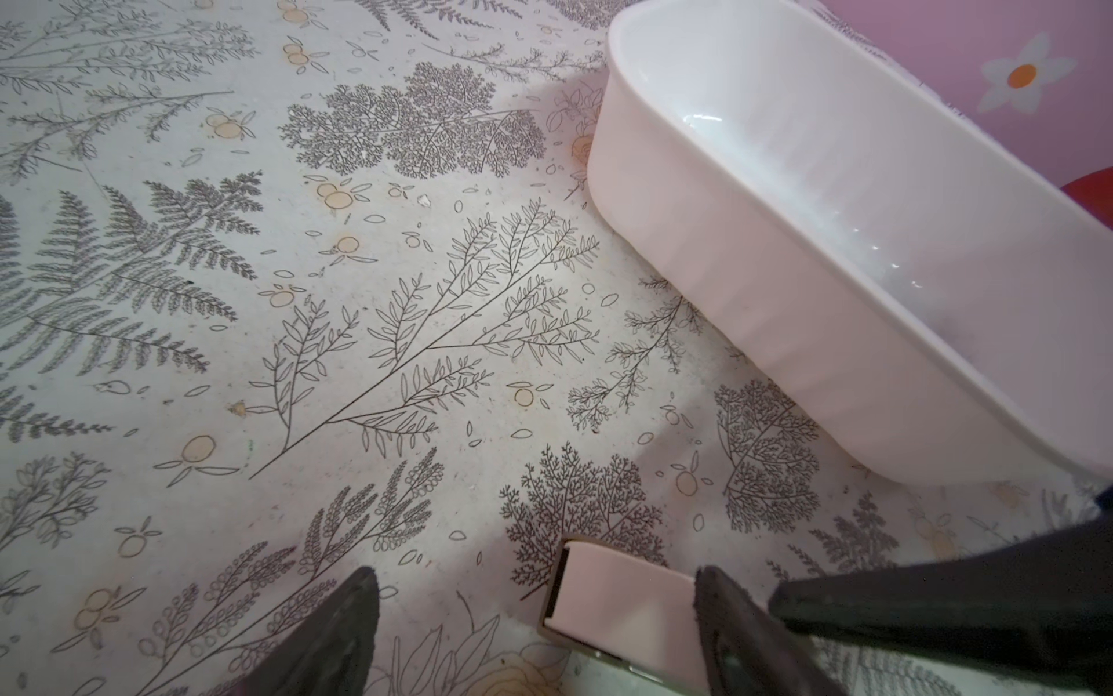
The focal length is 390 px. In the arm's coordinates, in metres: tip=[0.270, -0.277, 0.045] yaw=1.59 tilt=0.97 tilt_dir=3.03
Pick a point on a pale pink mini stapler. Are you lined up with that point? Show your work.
Pale pink mini stapler: at (626, 603)
Spot straight below the gripper: (515, 590)
Gap right in the picture ≈ 0.026 m
Gap up in the picture ≈ -0.002 m
Picture right, in the arm's axes = (cos(yaw), sin(yaw)) = (cos(1.59), sin(1.59)) = (-0.019, 1.000)
Picture up, in the arm's axes = (-sin(yaw), cos(yaw)) = (-1.000, -0.019)
Move = gap right * picture right + gap up * picture up = 0.026 * (-0.019, 1.000) + (-0.002) * (-1.000, -0.019) = (0.002, 0.026) m
New position = tip + move = (0.270, -0.277) + (0.002, 0.026) = (0.272, -0.251) m
Length of the move = sqrt(0.002^2 + 0.026^2) = 0.026 m
Lined up (within 0.02 m)? 0.026 >= 0.02, so no
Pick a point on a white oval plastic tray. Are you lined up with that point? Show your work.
White oval plastic tray: at (782, 312)
Spot straight below the gripper: (515, 590)
Gap right in the picture ≈ 0.098 m
Gap up in the picture ≈ 0.088 m
Picture right, in the arm's axes = (cos(yaw), sin(yaw)) = (cos(1.59), sin(1.59)) = (-0.019, 1.000)
Picture up, in the arm's axes = (-sin(yaw), cos(yaw)) = (-1.000, -0.019)
Move = gap right * picture right + gap up * picture up = 0.098 * (-0.019, 1.000) + 0.088 * (-1.000, -0.019) = (-0.090, 0.096) m
New position = tip + move = (0.270, -0.277) + (-0.090, 0.096) = (0.180, -0.181) m
Length of the move = sqrt((-0.090)^2 + 0.096^2) = 0.132 m
Lined up (within 0.02 m)? 0.132 >= 0.02, so no
